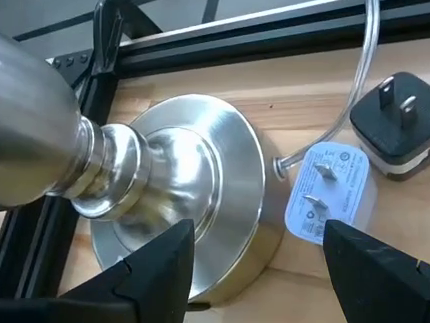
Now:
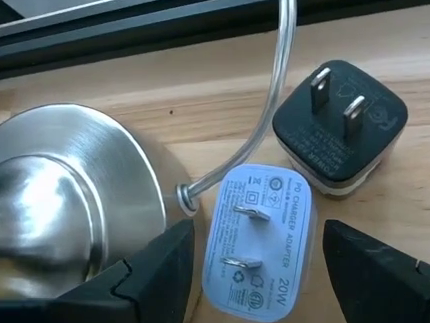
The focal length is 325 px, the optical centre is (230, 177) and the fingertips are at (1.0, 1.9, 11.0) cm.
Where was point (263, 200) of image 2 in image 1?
[334, 166]
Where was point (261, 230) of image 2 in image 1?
[330, 185]
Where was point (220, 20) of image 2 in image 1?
[317, 38]
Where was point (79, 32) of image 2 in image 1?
[208, 44]
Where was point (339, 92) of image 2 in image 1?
[402, 95]
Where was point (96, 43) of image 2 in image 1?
[219, 52]
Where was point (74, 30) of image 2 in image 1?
[204, 43]
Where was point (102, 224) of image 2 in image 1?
[220, 179]
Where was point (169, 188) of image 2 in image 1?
[268, 159]
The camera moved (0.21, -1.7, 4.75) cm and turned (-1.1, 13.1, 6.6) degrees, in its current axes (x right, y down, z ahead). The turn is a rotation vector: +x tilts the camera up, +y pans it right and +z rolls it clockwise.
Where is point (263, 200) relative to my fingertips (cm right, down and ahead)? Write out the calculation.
In image 1: (334, 166)
Lens distortion: small
Corrected for the turn = (334, 166) rotated by (1.1, -13.1, -6.6) degrees = (254, 153)
Shift in y = 153 - 200 = -47 px
Pixels from centre = 153 - 177 = -24 px
Depth = (focal length * move down - pixels from centre * move ahead) / shift = (325 * (-1.7) - (-24) * 4.75) / (-47) = (-552.5 - (-114)) / (-47) = -438.5 / (-47) = 9.3 cm
Right of the camera = (x - centre x) * depth / focal length = (263 - 230) * 9.3 / 325 = 0.9 cm
Down from the camera = (y - centre y) * depth / focal length = (200 - 177) * 9.3 / 325 = 0.7 cm
Offset = (right, down, depth) - fingertips = (0.9, 0.7, 9.3) - (1.0, 1.9, 11.0) = (-0.1, -1.2, -1.7) cm
Between the fingers? maybe
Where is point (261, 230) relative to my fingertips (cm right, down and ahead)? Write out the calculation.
In image 1: (330, 185)
Lens distortion: small
Corrected for the turn = (330, 185) rotated by (1.1, -13.1, -6.6) degrees = (253, 172)
Shift in y = 172 - 230 = -58 px
Pixels from centre = 172 - 177 = -5 px
Depth = (focal length * move down - pixels from centre * move ahead) / shift = (325 * (-1.7) - (-5) * 4.75) / (-58) = (-552.5 - (-23.75)) / (-58) = -528.75 / (-58) = 9.1 cm
Right of the camera = (x - centre x) * depth / focal length = (261 - 230) * 9.1 / 325 = 0.9 cm
Down from the camera = (y - centre y) * depth / focal length = (230 - 177) * 9.1 / 325 = 1.5 cm
Offset = (right, down, depth) - fingertips = (0.9, 1.5, 9.1) - (1.0, 1.9, 11.0) = (-0.1, -0.4, -1.9) cm
Between the fingers? maybe
